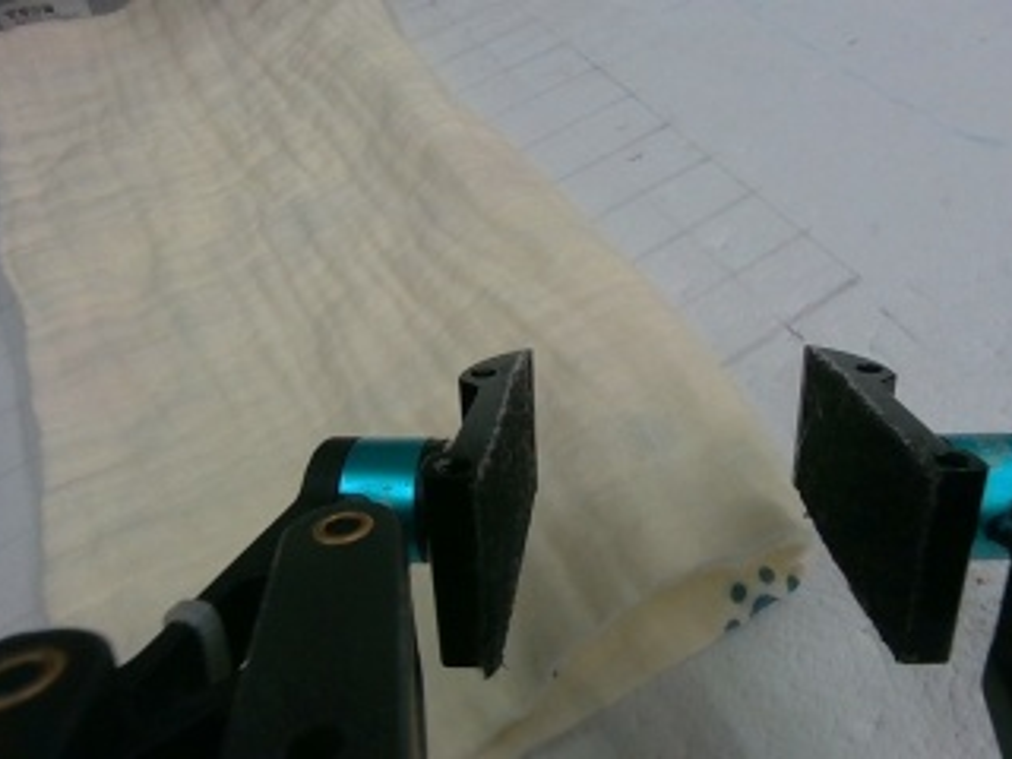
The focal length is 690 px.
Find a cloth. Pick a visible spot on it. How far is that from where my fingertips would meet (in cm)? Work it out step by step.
Where the fingertips would meet: at (651, 418), depth ≈ 11.2 cm
Cloth: at (283, 241), depth ≈ 19.7 cm
Forward = object depth - fingertip depth = 19.7 - 11.2 = 8.5 cm
Right of the fingertips ≈ -9.9 cm
Down from the fingertips ≈ -4.6 cm
Straight-line distance = sqrt(forward^2 + right^2 + down^2) = sqrt(8.5^2 + (-9.9)^2 + (-4.6)^2) = 13.8 cm
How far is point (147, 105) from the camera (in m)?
0.243
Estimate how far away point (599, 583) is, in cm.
11.5
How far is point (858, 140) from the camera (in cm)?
19.7
